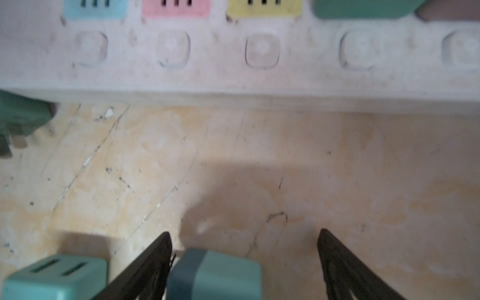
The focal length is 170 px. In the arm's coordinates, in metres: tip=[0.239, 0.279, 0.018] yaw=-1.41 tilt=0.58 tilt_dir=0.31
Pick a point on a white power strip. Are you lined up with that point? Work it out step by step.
White power strip: at (404, 65)
Where the gripper would land: (242, 235)
Gap right in the picture: about 0.073 m
Gap up in the picture: about 0.080 m
Picture right, in the arm's axes = (cos(yaw), sin(yaw)) = (cos(-1.41), sin(-1.41)) = (0.160, -0.987)
Picture up, in the arm's axes = (-sin(yaw), cos(yaw)) = (0.987, 0.160)
Move = gap right * picture right + gap up * picture up = 0.073 * (0.160, -0.987) + 0.080 * (0.987, 0.160) = (0.091, -0.059) m
Target = tip + move = (0.239, 0.279) + (0.091, -0.059) = (0.330, 0.220) m
Distance to move = sqrt(0.091^2 + (-0.059)^2) = 0.108 m
Lined up (within 0.02 m)? 0.108 >= 0.02, so no
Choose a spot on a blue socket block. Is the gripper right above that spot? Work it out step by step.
Blue socket block: at (79, 9)
Where the gripper would land: (242, 235)
Gap right in the picture: about -0.079 m
Gap up in the picture: about 0.113 m
Picture right, in the arm's axes = (cos(yaw), sin(yaw)) = (cos(-1.41), sin(-1.41)) = (0.160, -0.987)
Picture up, in the arm's axes = (-sin(yaw), cos(yaw)) = (0.987, 0.160)
Move = gap right * picture right + gap up * picture up = -0.079 * (0.160, -0.987) + 0.113 * (0.987, 0.160) = (0.099, 0.096) m
Target = tip + move = (0.239, 0.279) + (0.099, 0.096) = (0.338, 0.375) m
Distance to move = sqrt(0.099^2 + 0.096^2) = 0.138 m
Lined up (within 0.02 m)? 0.138 >= 0.02, so no
